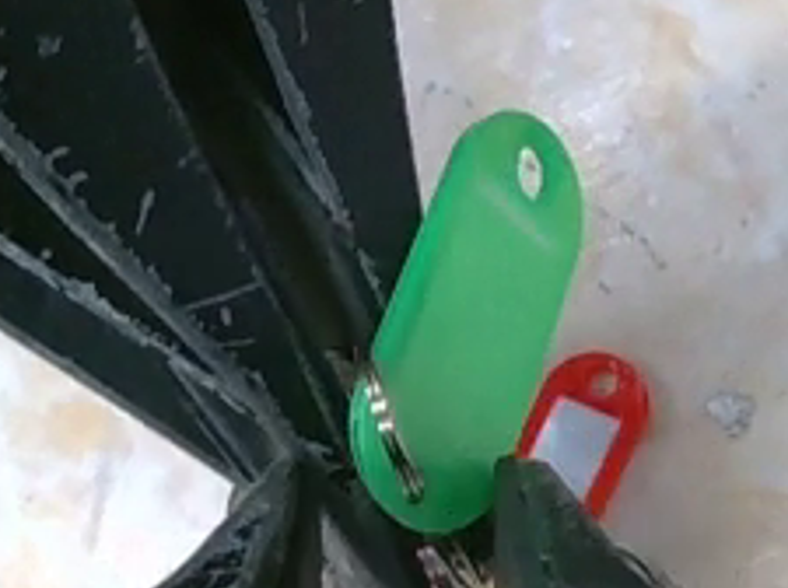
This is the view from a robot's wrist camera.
Operator: If someone behind the camera can't find the red tag at (586, 421), should I say check to the right or left of the green tag at (464, 341)?
Robot: Right
Operator: If a cloth is pulled across the picture starting from the right edge, which gets covered first: the green tag at (464, 341) or the red tag at (586, 421)?
Robot: The red tag
